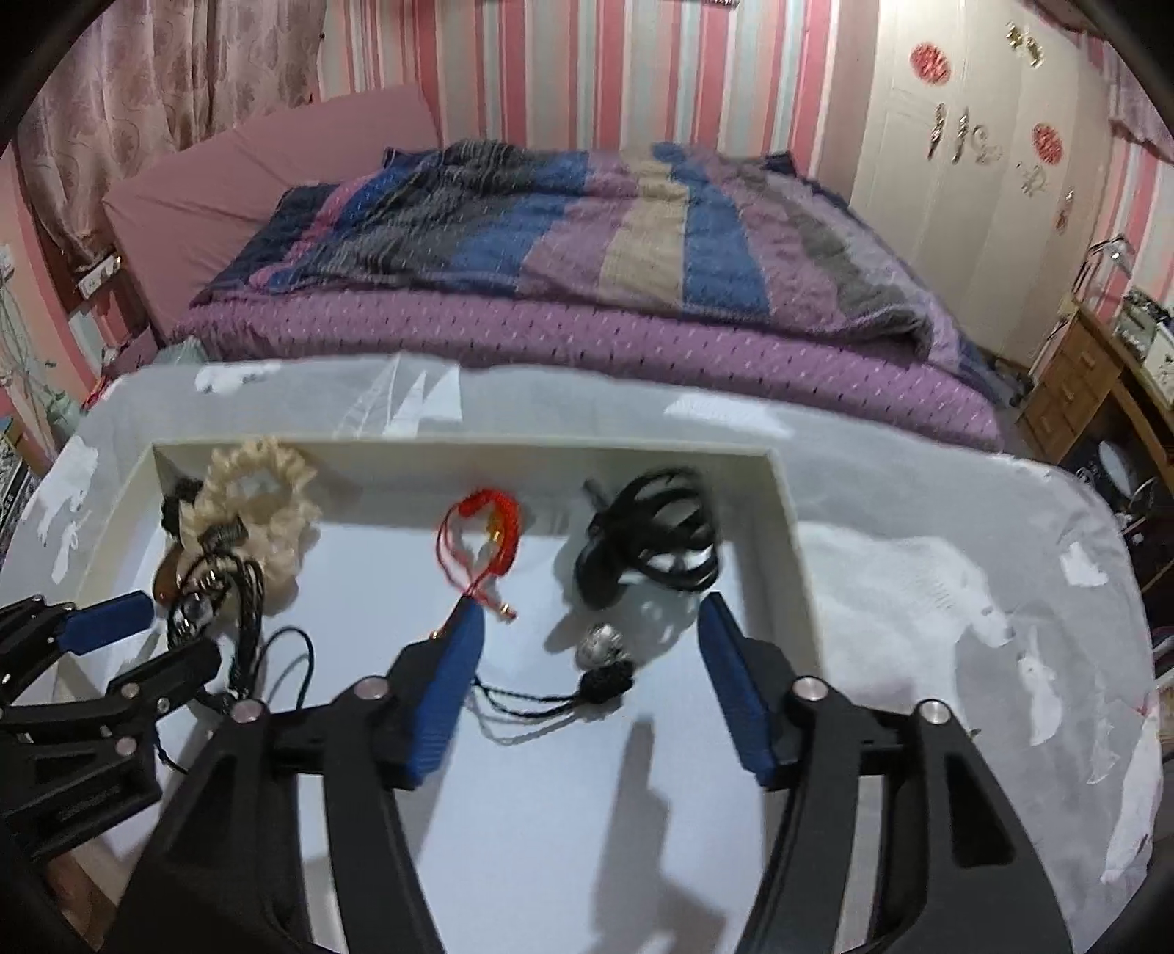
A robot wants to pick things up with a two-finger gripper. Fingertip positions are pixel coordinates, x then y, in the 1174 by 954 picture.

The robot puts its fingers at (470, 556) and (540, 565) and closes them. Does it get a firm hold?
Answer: Yes

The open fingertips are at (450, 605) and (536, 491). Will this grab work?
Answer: No

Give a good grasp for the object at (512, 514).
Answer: [[458, 539], [550, 556]]

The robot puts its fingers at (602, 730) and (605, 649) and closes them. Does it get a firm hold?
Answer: No

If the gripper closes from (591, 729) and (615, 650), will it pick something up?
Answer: No

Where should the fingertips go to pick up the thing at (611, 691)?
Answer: [[566, 662], [646, 699]]

